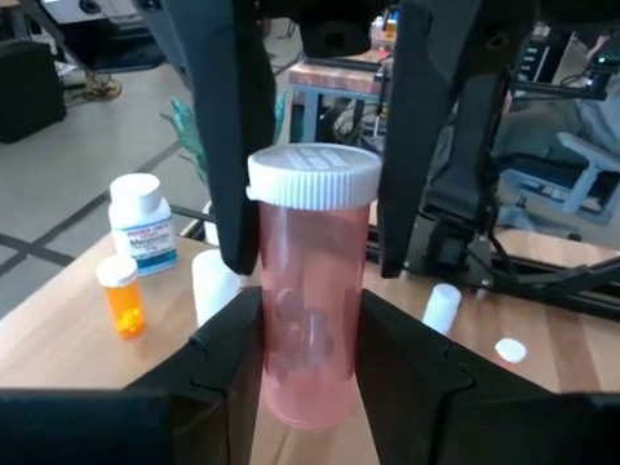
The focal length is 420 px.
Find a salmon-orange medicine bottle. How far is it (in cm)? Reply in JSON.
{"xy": [119, 266], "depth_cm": 29.5}
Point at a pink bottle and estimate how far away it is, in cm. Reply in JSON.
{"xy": [314, 180], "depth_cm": 7.6}
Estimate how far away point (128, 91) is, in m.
4.03
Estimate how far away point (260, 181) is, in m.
0.08
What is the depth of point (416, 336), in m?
0.08
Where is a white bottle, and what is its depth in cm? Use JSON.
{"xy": [138, 208], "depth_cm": 34.4}
